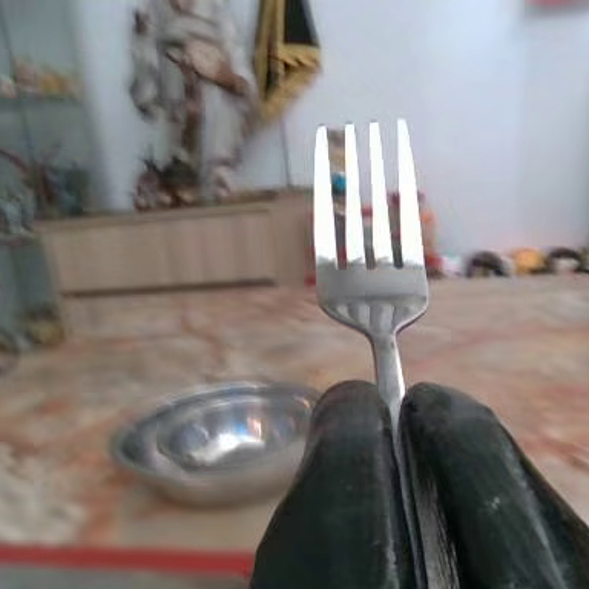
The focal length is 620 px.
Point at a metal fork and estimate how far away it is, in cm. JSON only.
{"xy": [370, 290], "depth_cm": 12.7}
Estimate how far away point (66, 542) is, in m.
0.411
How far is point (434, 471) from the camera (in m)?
0.073
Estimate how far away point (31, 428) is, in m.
0.620
